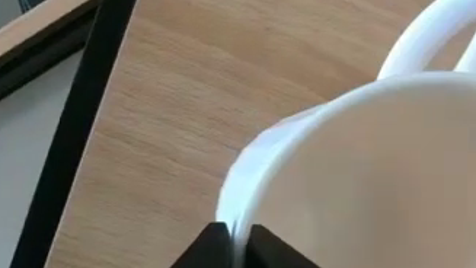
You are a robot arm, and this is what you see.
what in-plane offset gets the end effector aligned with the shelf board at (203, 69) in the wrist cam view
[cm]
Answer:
Left 0.6cm, up 2.6cm
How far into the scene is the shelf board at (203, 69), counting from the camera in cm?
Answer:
18.8cm
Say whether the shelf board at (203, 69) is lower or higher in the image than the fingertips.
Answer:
Higher
